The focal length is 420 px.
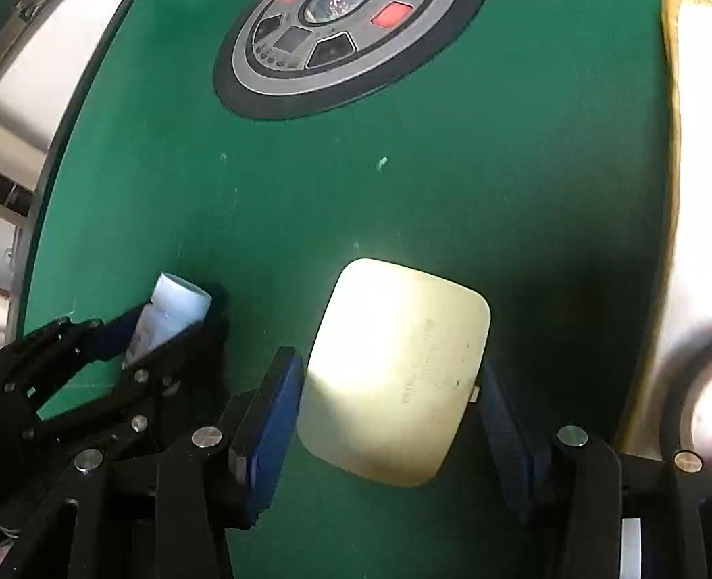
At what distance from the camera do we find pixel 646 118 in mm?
156

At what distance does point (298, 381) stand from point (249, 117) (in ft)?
0.73

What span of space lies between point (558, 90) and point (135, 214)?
31.2 cm

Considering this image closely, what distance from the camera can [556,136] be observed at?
0.18m

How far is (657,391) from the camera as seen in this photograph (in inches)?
4.78

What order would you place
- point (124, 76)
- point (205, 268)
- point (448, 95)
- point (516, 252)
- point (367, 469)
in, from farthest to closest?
point (124, 76), point (205, 268), point (448, 95), point (516, 252), point (367, 469)

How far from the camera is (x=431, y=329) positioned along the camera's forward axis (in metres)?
0.11

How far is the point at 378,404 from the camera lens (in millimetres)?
110

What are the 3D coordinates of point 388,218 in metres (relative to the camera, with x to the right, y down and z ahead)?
(0.016, -0.035, 0.202)

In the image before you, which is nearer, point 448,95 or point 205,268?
point 448,95

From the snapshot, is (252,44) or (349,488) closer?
(349,488)

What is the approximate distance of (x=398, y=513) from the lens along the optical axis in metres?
0.16

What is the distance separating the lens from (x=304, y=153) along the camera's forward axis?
0.24m

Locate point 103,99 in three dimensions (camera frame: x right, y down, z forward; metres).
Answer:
(-0.336, -0.237, 0.427)

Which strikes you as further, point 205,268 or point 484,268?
point 205,268

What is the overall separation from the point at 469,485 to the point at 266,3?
419 mm

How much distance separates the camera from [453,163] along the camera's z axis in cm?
19.6

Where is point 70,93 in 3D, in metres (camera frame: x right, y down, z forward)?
(-1.238, -0.786, 1.312)

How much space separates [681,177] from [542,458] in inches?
5.94

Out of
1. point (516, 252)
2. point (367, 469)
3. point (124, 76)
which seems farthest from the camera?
point (124, 76)

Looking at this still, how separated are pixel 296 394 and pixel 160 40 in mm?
504

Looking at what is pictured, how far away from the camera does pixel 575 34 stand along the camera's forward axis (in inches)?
7.25

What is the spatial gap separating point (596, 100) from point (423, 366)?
0.551 ft
